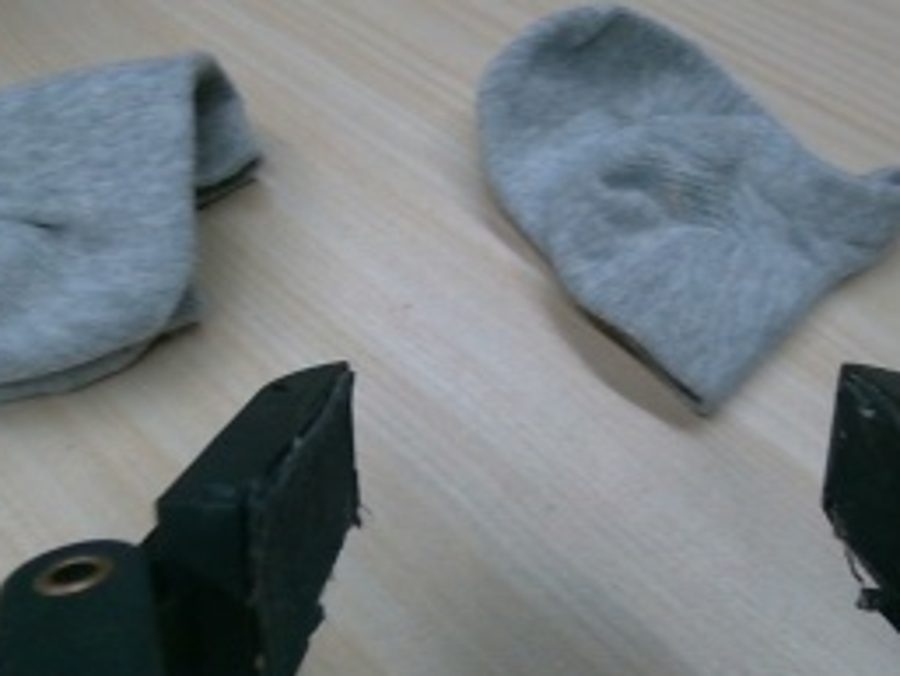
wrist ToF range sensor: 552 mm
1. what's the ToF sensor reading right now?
The wrist ToF sensor reads 552 mm.
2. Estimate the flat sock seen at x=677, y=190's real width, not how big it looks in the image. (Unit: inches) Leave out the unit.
3.6
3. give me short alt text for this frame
Two grey sock-like items lie on a light wooden surface in front of open dark gripper jaws.
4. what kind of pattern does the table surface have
It has a pale, streaky wood grain running diagonally.
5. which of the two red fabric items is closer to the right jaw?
They're grey, not red; the right-hand one.
